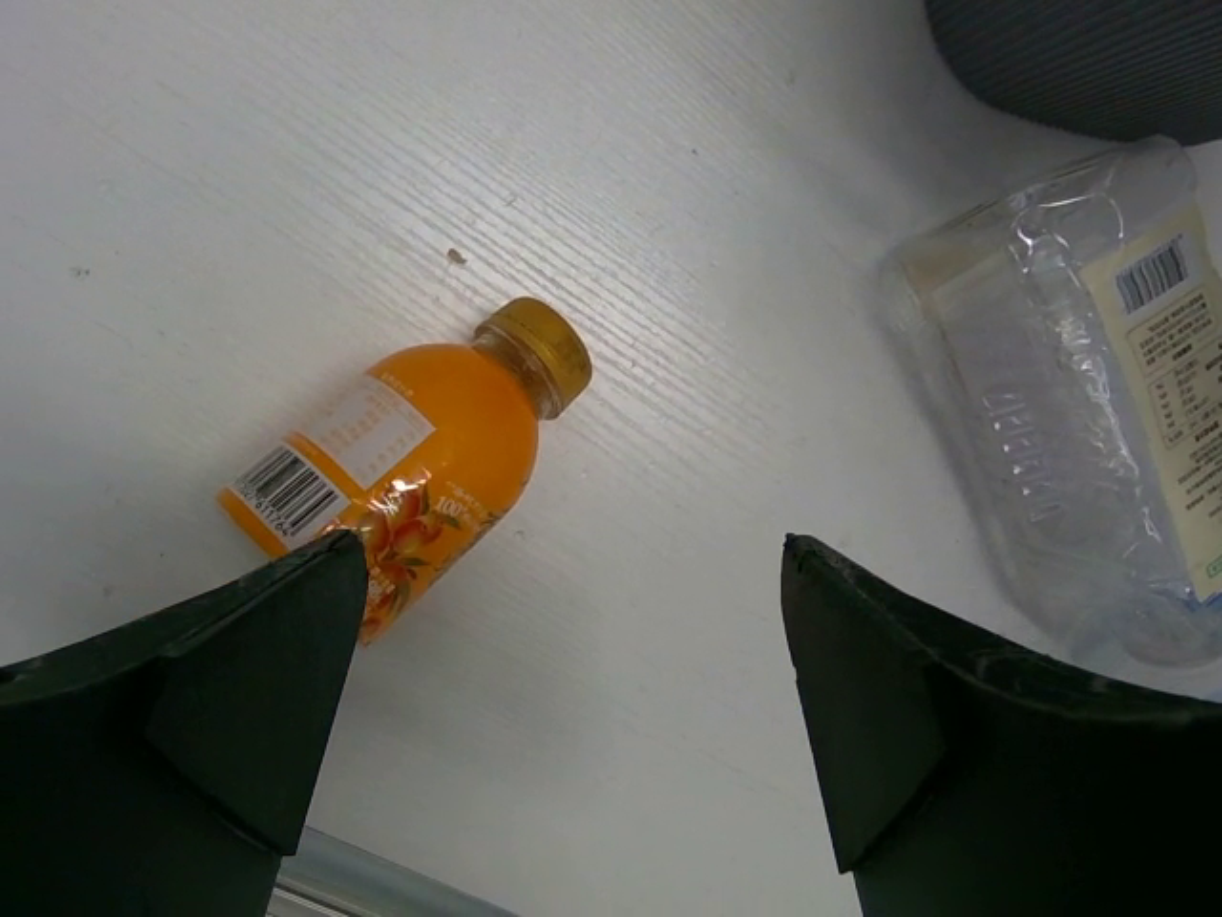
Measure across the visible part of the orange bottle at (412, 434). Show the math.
Real size ≈ 5.9 cm
Opposite edges: (359, 378), (496, 522)
Apparent size = sqrt((496 - 359)^2 + (522 - 378)^2) = 199 px
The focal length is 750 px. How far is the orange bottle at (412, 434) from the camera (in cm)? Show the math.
Depth = focal length * real size / apparent size = 750 * 5.9 / 199 = 22.2 cm
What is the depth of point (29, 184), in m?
0.233
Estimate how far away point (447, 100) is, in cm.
26.3
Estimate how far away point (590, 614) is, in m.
0.296
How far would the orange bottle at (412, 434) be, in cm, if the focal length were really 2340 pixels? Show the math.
Depth = focal length * real size / apparent size = 2340 * 5.9 / 199 = 69.4 cm
